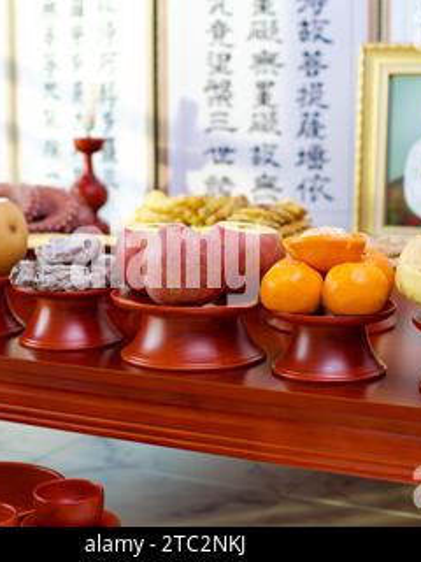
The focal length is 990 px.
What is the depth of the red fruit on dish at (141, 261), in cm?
135.0
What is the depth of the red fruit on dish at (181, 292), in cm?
128.7
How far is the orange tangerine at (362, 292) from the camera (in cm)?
120.6
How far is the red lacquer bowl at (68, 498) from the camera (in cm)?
94.7
